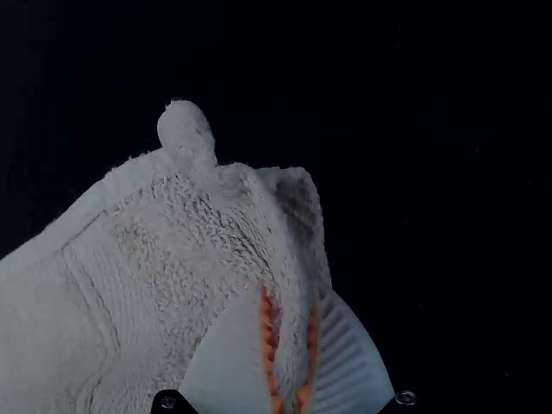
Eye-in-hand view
Q: What depth would a depth sensor at the camera report for pixel [8, 177] (centimeters)?
A: 22.4
Q: What's the camera's distance to pixel [51, 31] (centimeters)?
A: 22.5
Q: Q: distance between pixel [40, 146] and pixel [3, 203] (centimeters)?
A: 4.5
Q: pixel [3, 203] further than 10 cm from cam
Yes or no?
A: Yes.
